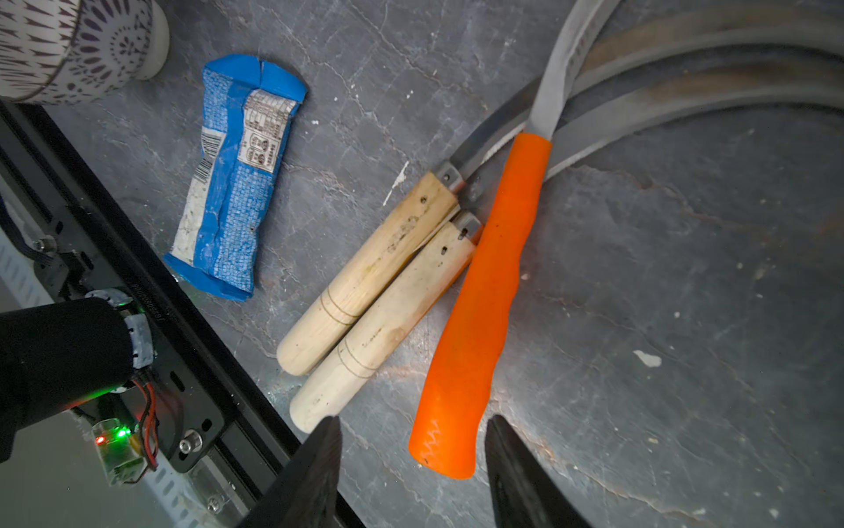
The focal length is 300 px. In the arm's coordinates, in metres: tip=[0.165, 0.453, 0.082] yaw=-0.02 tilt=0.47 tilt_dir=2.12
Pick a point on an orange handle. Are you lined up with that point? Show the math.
Orange handle: at (458, 383)
Spot straight below the gripper: (435, 386)
Offset right in the picture ≈ 0.010 m
Offset up in the picture ≈ 0.002 m
Picture right, in the arm's axes = (cos(yaw), sin(yaw)) = (cos(-0.02), sin(-0.02)) = (1.000, -0.020)
Picture up, in the arm's axes = (-sin(yaw), cos(yaw)) = (0.020, 1.000)
Move = offset right × picture right + offset up × picture up = 0.010 × (1.000, -0.020) + 0.002 × (0.020, 1.000) = (0.010, 0.002) m
Goal = tip + move = (0.165, 0.453) + (0.010, 0.002) = (0.175, 0.455) m
Distance to move = √(0.010² + 0.002²) = 0.010 m
Lined up (within 0.02 m)? 0.010 < 0.02, so yes
